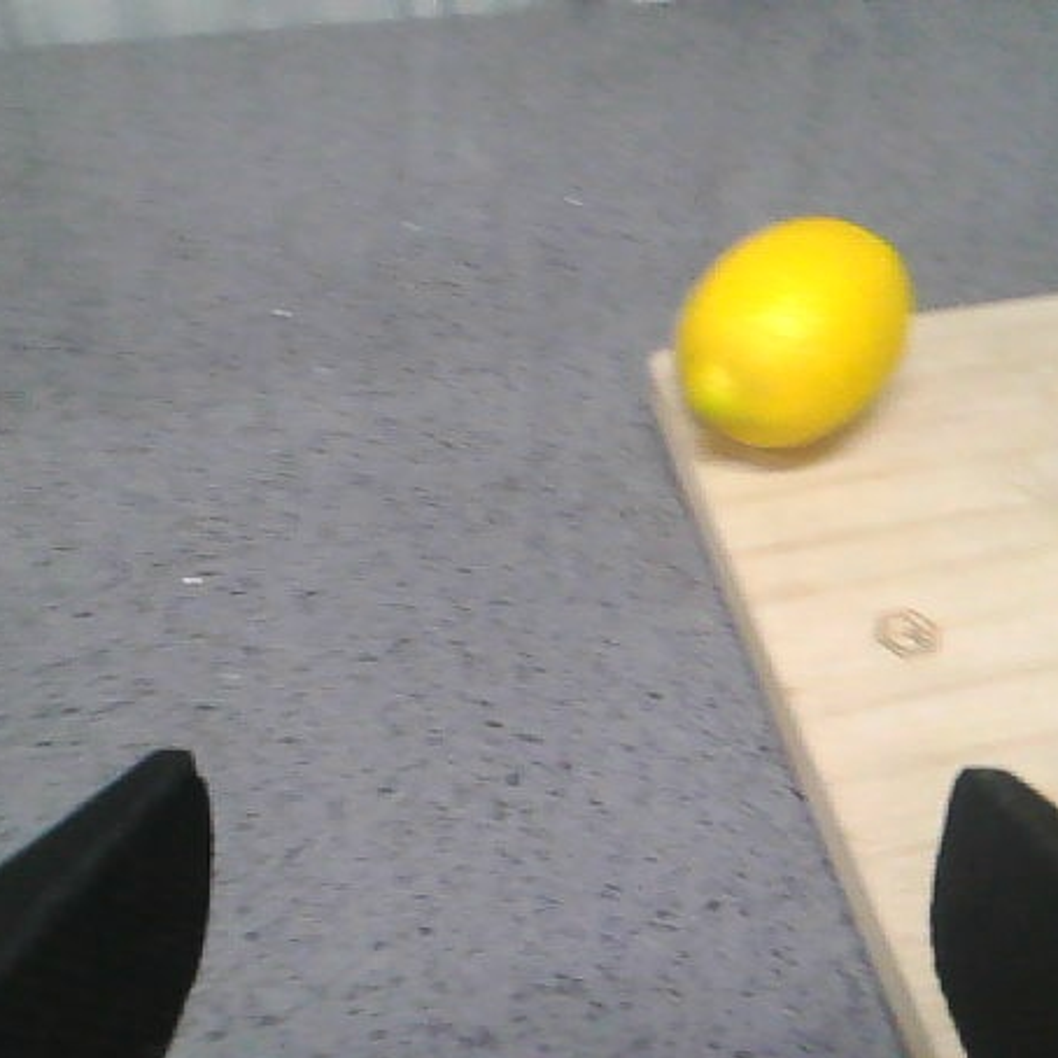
Should the operator aim the camera further left or right to push the lemon out of the frame sooner? left
If the robot turned its wrist camera as little as possible so that the lemon just slipped out of view, would it turn left or right? left
